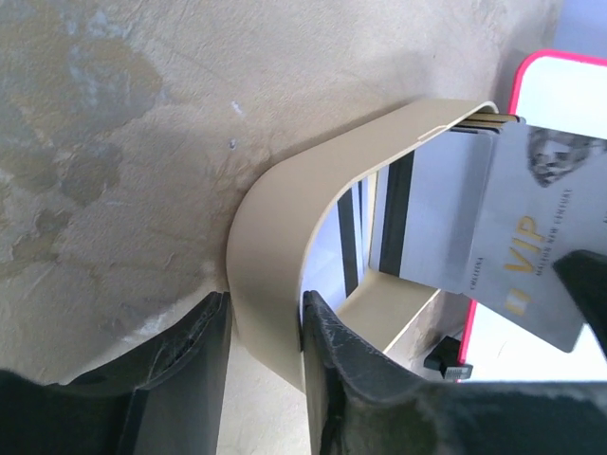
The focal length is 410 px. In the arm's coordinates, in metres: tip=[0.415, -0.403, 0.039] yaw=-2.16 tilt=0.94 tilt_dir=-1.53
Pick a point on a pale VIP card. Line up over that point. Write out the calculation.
Pale VIP card: pixel (566, 177)
Going straight down, the gripper lands at: (220, 279)
Gap right in the image ≈ 0.099 m
Gap up in the image ≈ 0.041 m
Image right, in the arm's axes = (cos(yaw), sin(yaw)) = (cos(-2.16), sin(-2.16)) = (-0.556, -0.831)
Image up, in the arm's axes = (-sin(yaw), cos(yaw)) = (0.831, -0.556)
Move = gap right × image right + gap up × image up = 0.099 × (-0.556, -0.831) + 0.041 × (0.831, -0.556) = (-0.021, -0.105) m
Target = tip + move = (0.415, -0.403) + (-0.021, -0.105) = (0.394, -0.508) m
Distance to move = √((-0.021)² + (-0.105)²) = 0.107 m
Lined up before the move (within 0.02 m)? 0.107 ≥ 0.02, so no
